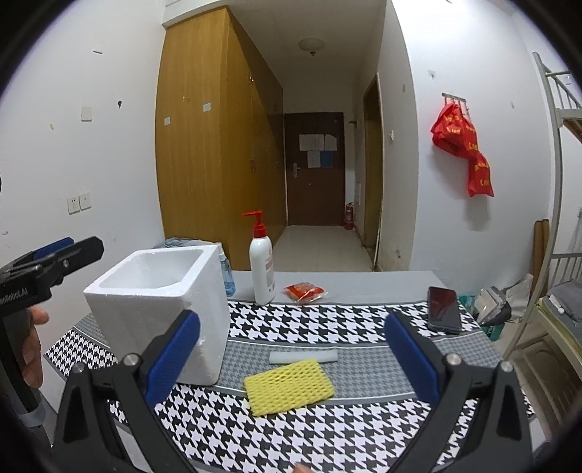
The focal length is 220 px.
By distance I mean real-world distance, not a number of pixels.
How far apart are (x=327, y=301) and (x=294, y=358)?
188 mm

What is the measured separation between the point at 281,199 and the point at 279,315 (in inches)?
129.13

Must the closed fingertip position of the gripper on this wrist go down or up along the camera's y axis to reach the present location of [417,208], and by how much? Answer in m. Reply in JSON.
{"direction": "up", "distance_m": 0.275}

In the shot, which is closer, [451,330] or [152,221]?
[451,330]

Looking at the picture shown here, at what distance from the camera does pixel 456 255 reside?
1.240 meters

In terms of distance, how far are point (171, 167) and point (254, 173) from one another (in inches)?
34.67

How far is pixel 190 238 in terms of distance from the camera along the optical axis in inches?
63.44

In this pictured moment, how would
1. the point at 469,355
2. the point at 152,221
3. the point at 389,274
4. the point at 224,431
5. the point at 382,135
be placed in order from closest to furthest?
the point at 224,431 < the point at 469,355 < the point at 389,274 < the point at 152,221 < the point at 382,135

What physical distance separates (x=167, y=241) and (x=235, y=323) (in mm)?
1495

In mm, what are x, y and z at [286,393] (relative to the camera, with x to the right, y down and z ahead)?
(-7, 190, 245)

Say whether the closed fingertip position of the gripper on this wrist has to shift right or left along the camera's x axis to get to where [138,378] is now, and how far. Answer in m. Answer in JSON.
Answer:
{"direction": "left", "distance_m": 0.056}

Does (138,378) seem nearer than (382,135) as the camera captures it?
Yes

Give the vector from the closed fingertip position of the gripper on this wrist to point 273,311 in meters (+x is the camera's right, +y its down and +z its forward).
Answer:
(-0.038, 0.097, 0.322)

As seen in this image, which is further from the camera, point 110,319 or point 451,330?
point 451,330

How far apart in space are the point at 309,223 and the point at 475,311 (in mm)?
3179

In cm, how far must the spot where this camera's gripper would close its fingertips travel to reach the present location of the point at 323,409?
20.5

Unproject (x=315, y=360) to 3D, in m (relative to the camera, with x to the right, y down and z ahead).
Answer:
(0.036, 0.165, 0.298)

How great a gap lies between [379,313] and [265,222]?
2304 mm

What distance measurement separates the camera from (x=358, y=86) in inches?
100.34

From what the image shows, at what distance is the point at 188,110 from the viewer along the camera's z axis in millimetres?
1265

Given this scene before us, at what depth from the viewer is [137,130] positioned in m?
1.149

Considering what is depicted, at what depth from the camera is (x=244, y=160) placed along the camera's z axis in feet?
5.980

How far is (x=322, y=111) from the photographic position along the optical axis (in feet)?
10.903

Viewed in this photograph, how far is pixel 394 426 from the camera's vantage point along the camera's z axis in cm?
18.8

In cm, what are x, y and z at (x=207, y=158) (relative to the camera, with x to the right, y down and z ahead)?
(-58.2, -62.0, 137.8)

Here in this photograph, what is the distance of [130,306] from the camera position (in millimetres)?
210

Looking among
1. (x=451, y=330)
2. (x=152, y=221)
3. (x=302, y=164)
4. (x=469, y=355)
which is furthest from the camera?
(x=302, y=164)
